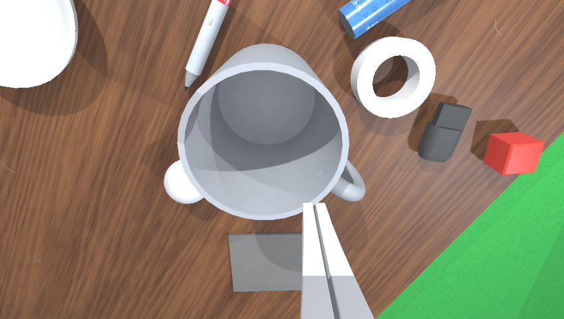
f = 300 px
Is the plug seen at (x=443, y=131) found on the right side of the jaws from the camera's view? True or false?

true

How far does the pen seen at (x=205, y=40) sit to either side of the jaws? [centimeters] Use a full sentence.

The TCP must translate sideways to align with the pen seen at (x=205, y=40), by 6.2 cm to the left.

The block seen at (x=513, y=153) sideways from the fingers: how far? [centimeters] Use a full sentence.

Seen from the wrist camera, the block seen at (x=513, y=153) is offset from the fingertips by 15.8 cm to the right.

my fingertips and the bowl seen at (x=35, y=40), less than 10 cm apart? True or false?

false

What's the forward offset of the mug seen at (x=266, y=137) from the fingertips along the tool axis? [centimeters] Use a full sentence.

Looking down the gripper's axis, the fingertips are behind the mug seen at (x=266, y=137) by 12.6 cm.

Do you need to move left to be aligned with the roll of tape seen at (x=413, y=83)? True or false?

false

